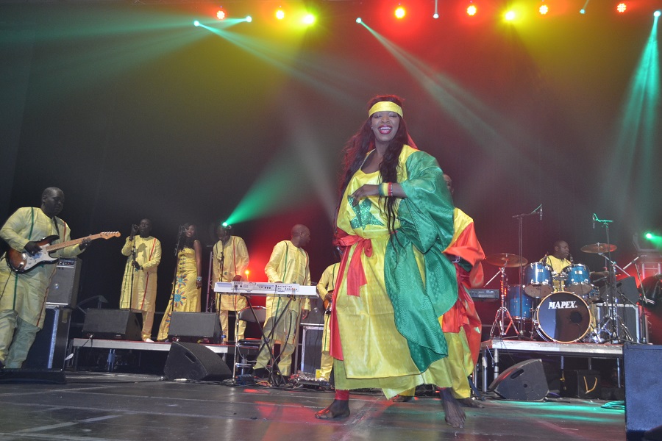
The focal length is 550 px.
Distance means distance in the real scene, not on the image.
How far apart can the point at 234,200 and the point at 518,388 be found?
22.1 feet

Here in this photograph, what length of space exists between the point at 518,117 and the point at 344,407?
8.74 m

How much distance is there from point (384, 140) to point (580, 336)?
545cm

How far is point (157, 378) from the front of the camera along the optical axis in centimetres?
689

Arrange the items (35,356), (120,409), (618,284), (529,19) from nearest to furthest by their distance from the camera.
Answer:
(120,409)
(35,356)
(618,284)
(529,19)

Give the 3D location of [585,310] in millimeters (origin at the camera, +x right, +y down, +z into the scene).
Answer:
(3379, 1198, 7371)

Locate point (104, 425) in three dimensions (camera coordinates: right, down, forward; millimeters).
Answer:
(-940, 852, 2297)

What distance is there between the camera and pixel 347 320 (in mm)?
2971

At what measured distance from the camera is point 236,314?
844cm

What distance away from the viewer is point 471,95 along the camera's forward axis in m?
10.5

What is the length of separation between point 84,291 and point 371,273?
837 cm

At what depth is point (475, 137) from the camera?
10.6 meters

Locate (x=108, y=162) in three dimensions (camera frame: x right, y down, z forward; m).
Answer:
(-4.18, -1.09, 10.42)

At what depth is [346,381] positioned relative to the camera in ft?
9.75

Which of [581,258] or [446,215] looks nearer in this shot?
[446,215]

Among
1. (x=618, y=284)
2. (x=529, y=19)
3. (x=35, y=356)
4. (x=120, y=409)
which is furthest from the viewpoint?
(x=529, y=19)

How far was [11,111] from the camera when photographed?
30.2ft

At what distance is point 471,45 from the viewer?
397 inches

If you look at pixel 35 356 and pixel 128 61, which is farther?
pixel 128 61

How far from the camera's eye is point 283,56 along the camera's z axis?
421 inches

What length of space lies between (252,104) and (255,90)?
0.91 feet

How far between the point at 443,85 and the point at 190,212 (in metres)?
5.47

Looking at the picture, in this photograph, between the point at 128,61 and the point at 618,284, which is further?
the point at 128,61
